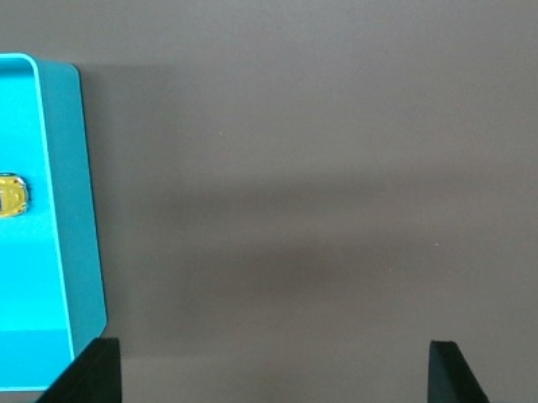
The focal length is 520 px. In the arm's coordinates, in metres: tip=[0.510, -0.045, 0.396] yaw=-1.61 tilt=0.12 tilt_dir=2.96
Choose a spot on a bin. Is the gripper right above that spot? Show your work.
Bin: at (64, 214)
Where the gripper would land: (306, 134)
Gap right in the image ≈ -0.231 m
Gap up in the image ≈ -0.059 m
Image right, in the arm's axes = (cos(yaw), sin(yaw)) = (cos(-1.61), sin(-1.61)) = (-0.039, -0.999)
Image up, in the arm's axes = (-sin(yaw), cos(yaw)) = (0.999, -0.039)
Move = gap right × image right + gap up × image up = -0.231 × (-0.039, -0.999) + (-0.059) × (0.999, -0.039) = (-0.050, 0.233) m
Goal = tip + move = (0.510, -0.045) + (-0.050, 0.233) = (0.460, 0.188) m
Distance to move = √((-0.050)² + 0.233²) = 0.238 m
Lined up (within 0.02 m)? 0.238 ≥ 0.02, so no
